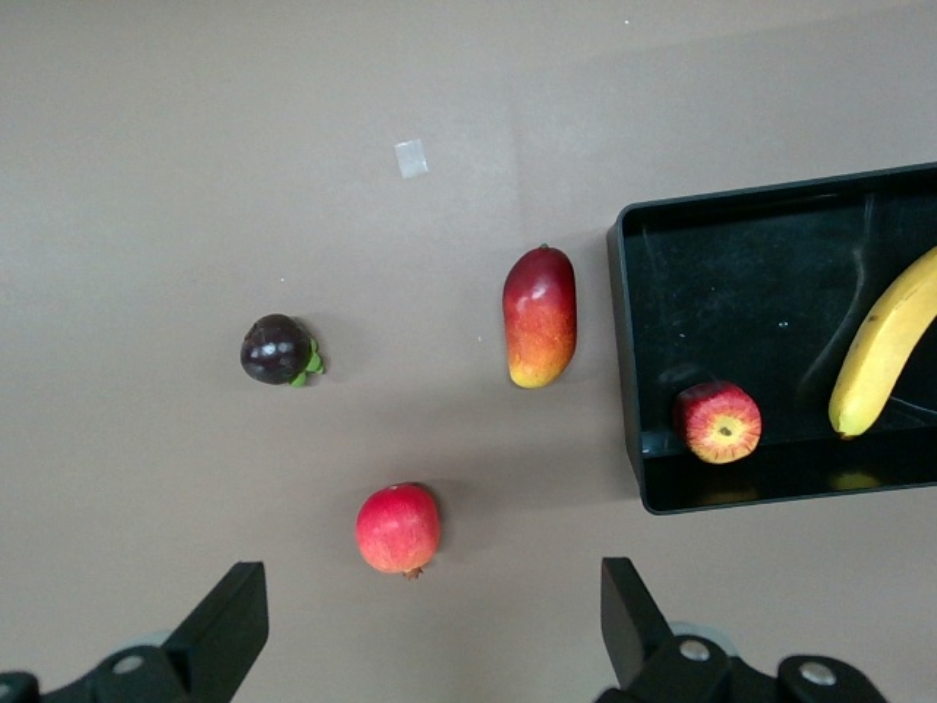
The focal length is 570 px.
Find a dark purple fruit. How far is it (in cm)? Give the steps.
Location: (278, 350)
Edge pixels: (242, 349), (316, 349)
Apparent size = 316 - 242 = 74 px
Real size: about 6.3 cm
Distance from the camera = focal length * real size / apparent size = 570 * 6.3 / 74 = 48.5 cm
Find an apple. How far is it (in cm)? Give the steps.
Location: (718, 418)
Edge pixels: (674, 421), (760, 421)
Apparent size = 760 - 674 = 86 px
Real size: about 6.8 cm
Distance from the camera = focal length * real size / apparent size = 570 * 6.8 / 86 = 45.1 cm
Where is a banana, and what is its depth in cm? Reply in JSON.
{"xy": [889, 333], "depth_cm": 47.4}
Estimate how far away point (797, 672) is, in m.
0.096
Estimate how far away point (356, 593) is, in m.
0.583
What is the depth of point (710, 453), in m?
0.470
